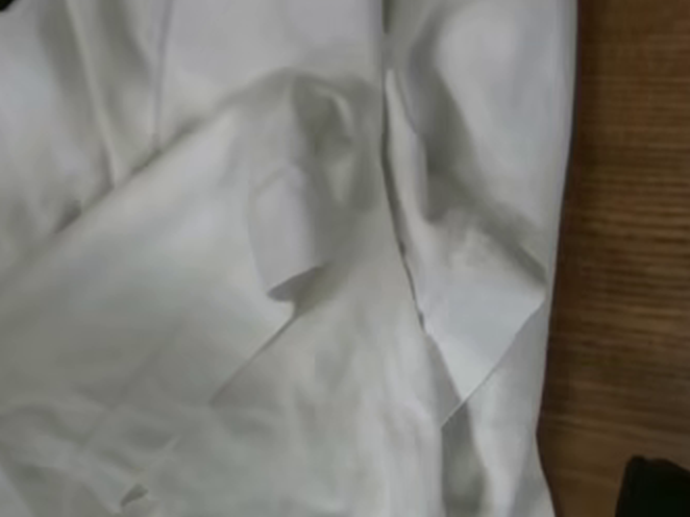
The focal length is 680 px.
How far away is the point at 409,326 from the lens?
171mm

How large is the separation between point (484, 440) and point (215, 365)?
77 millimetres

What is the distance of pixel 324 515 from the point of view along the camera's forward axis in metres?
0.190

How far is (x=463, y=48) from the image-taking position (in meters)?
0.158

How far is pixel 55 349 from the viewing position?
21.1 cm

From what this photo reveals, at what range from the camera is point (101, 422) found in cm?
21.5

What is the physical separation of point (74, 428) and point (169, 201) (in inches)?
3.81

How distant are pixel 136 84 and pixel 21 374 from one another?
11.1 centimetres

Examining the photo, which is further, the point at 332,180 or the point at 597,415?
the point at 597,415

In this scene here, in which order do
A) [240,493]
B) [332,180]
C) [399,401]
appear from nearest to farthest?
[332,180] < [399,401] < [240,493]

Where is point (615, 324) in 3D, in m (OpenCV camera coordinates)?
(0.073, 0.018, 0.187)

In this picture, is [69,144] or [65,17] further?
[69,144]

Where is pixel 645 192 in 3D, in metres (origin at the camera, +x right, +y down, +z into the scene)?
(0.077, -0.017, 0.177)

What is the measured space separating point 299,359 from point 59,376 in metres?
0.087

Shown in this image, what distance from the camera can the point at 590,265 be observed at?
184 millimetres

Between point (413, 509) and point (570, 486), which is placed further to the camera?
point (570, 486)

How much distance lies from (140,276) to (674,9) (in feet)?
0.503

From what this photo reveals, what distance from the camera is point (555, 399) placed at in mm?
197

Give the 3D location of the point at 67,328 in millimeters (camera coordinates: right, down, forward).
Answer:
(-87, 22, 207)

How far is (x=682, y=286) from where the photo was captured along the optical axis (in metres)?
0.180

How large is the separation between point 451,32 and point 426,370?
0.274ft

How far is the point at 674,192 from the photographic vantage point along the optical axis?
17.5cm

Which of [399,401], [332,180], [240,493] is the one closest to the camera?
[332,180]
